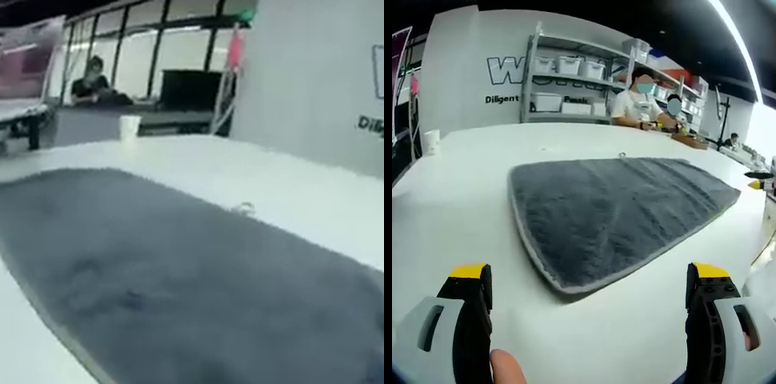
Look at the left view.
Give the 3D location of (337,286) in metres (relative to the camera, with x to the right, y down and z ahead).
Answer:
(0.154, 0.099, 0.336)

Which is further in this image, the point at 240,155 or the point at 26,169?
the point at 240,155

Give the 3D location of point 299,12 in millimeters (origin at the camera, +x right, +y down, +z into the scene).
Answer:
(804, -1649, 2719)

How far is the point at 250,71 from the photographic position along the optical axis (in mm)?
3072

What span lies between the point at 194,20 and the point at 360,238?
448.8 centimetres

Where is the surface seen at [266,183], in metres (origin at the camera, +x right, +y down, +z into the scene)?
(0.167, -0.021, 0.775)

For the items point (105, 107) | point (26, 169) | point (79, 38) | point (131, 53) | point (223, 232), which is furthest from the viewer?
point (79, 38)

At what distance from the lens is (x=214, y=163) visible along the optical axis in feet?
3.078

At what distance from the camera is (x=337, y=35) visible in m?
2.578

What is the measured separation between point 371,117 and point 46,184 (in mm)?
2597

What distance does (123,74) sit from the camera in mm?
5379

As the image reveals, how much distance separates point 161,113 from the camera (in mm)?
2954

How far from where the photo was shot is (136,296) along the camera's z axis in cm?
30.7

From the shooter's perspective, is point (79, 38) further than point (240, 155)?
Yes

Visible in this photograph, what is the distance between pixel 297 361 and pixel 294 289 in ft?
0.356

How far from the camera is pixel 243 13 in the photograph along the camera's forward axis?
3797mm

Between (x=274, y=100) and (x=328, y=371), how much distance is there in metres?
3.008

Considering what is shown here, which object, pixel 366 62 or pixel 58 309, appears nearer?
pixel 58 309

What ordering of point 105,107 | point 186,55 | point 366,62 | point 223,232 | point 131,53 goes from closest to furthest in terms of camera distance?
1. point 223,232
2. point 366,62
3. point 105,107
4. point 186,55
5. point 131,53

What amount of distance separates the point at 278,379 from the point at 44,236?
0.336 meters

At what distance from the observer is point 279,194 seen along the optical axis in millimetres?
695

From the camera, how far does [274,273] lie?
0.359 m

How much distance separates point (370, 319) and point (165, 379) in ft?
0.656
